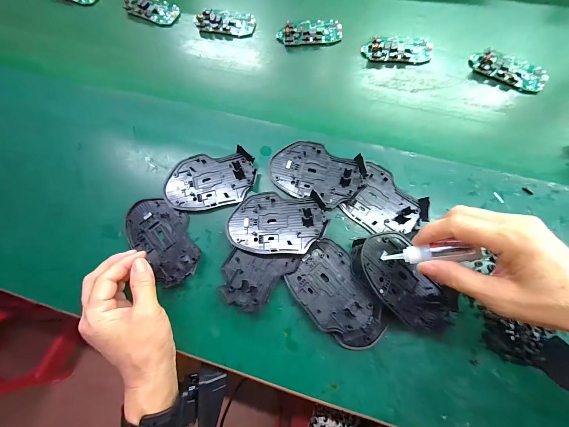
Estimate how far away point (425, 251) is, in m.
0.227
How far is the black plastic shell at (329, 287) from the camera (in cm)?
26.5
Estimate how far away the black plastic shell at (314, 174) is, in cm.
30.4
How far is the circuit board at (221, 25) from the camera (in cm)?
39.9
